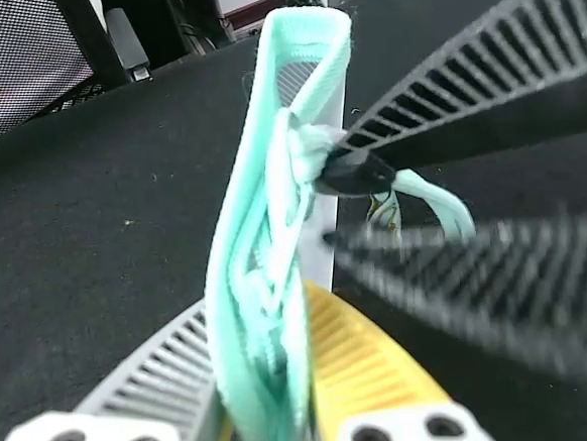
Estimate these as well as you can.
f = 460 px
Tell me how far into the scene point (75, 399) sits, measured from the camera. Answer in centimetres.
Roughly 29.8 cm.
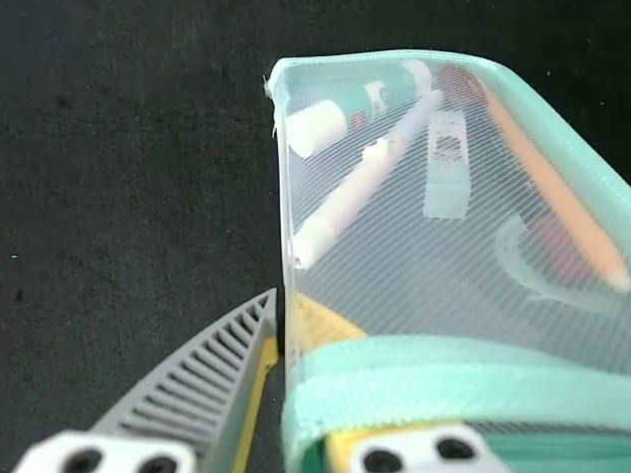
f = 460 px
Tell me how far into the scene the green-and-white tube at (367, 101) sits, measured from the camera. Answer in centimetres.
Roughly 24.3 cm.
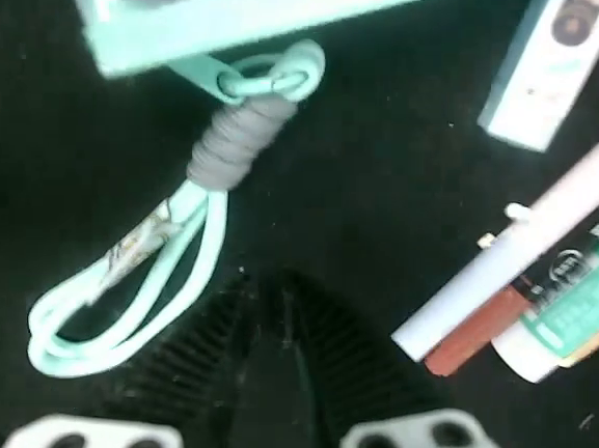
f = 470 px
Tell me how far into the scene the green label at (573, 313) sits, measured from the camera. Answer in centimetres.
Roughly 14.0 cm.
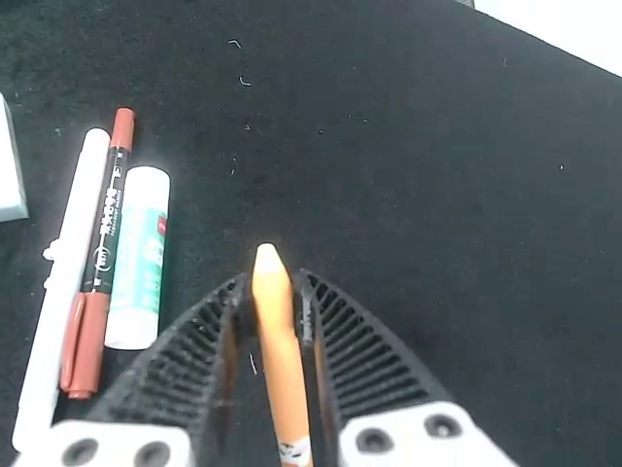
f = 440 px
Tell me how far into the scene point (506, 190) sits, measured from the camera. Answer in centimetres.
Roughly 29.9 cm.
